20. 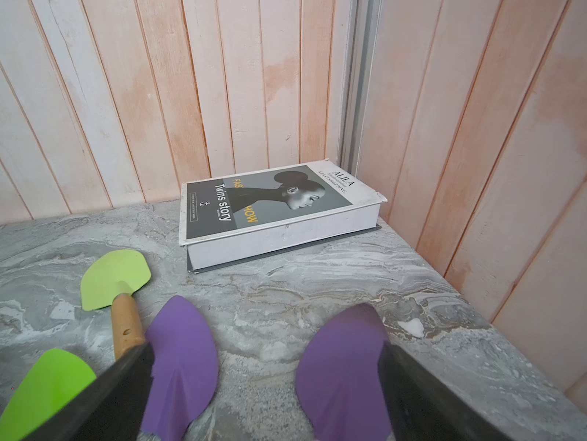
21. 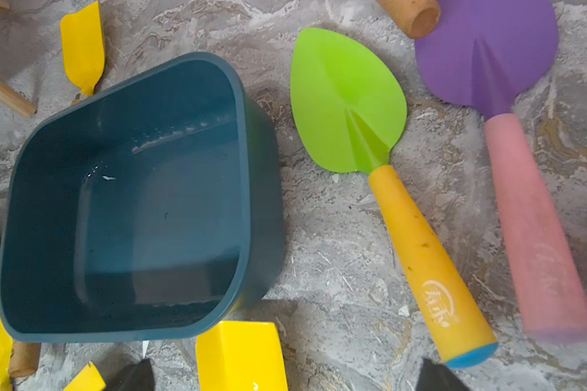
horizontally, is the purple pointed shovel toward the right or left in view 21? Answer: right
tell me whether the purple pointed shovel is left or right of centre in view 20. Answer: left
